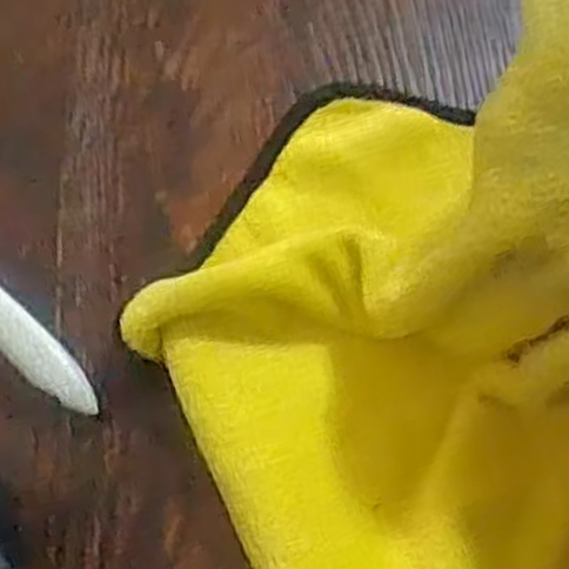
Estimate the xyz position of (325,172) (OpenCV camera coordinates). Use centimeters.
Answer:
(1.7, -4.5, 37.3)

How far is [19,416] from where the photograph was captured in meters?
0.359

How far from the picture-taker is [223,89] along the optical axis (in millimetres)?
399

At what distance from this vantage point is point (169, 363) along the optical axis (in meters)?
0.335

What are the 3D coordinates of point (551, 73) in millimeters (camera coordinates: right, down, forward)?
(75, -59, 253)

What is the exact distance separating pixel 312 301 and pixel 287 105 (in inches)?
3.95

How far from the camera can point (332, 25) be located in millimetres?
407

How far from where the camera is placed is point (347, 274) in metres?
0.336

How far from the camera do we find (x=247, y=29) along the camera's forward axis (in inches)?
16.08

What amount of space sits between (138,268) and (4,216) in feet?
0.196

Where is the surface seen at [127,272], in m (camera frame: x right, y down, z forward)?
(-0.062, -0.005, 0.375)

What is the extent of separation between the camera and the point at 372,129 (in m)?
0.374

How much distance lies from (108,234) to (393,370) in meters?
0.128

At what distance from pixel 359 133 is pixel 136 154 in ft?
0.307

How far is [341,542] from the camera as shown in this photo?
0.313 metres

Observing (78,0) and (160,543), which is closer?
(160,543)

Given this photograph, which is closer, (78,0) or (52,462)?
(52,462)

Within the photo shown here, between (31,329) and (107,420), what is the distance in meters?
0.044

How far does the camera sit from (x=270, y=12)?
0.410 m

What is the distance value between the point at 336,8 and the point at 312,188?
93 millimetres
